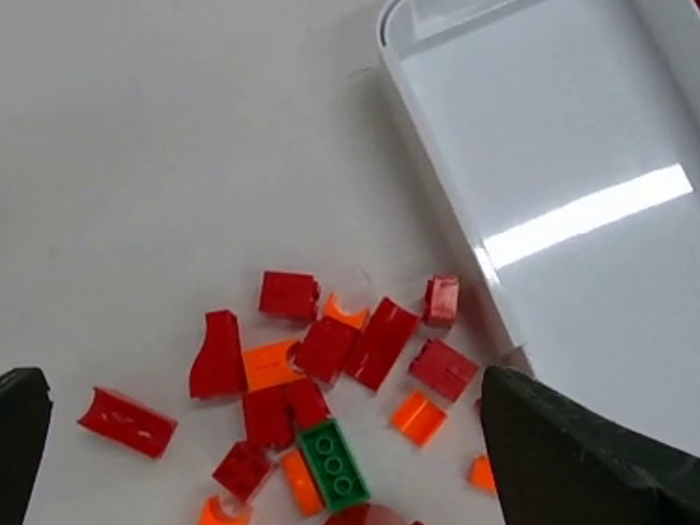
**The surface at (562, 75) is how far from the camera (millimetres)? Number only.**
299

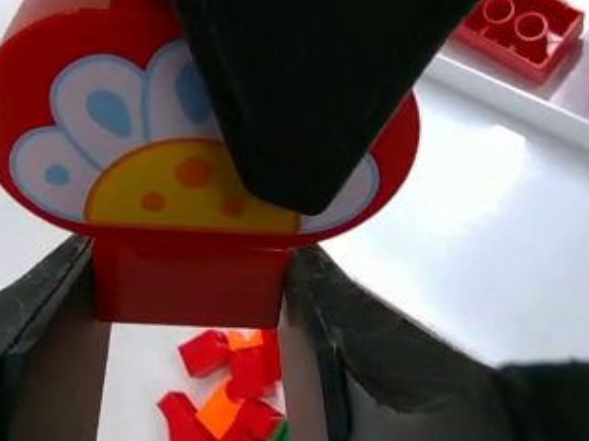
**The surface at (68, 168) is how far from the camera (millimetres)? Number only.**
102

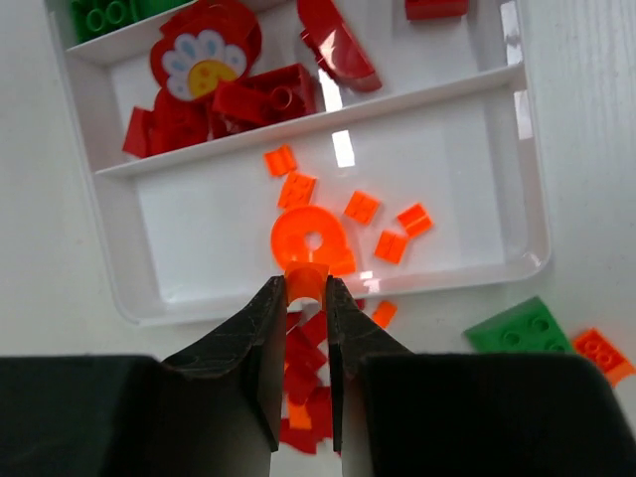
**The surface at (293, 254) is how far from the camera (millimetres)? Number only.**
243

